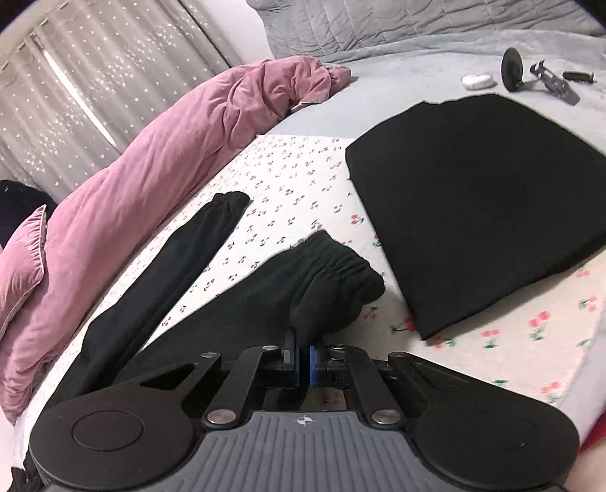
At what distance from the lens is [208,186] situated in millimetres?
630

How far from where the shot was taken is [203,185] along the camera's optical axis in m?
0.648

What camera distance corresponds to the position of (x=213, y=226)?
40.0 cm

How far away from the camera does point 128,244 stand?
0.577 meters

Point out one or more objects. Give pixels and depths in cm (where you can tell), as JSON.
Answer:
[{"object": "white case", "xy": [475, 80], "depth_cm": 32.4}, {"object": "pink duvet", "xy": [171, 151], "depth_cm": 58.7}, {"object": "pants", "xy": [333, 280]}, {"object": "folded black garment", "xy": [474, 189], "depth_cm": 17.9}]

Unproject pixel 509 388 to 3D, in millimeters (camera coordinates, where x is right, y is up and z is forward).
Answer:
(105, -65, 107)

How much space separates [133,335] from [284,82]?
2.268 feet

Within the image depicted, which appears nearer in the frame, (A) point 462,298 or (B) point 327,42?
(A) point 462,298

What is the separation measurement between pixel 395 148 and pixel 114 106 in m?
2.391

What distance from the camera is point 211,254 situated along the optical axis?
365 mm

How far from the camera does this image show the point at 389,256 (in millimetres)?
189

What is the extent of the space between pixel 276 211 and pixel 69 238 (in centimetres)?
58.9

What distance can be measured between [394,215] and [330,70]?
64.5cm

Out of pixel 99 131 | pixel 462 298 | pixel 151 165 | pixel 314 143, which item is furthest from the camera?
pixel 99 131

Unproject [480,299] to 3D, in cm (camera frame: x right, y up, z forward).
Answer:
(9.6, -1.9, 13.3)

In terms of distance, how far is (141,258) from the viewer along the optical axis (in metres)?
0.558

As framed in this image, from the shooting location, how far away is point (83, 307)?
1.764 feet

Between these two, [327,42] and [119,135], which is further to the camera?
[119,135]
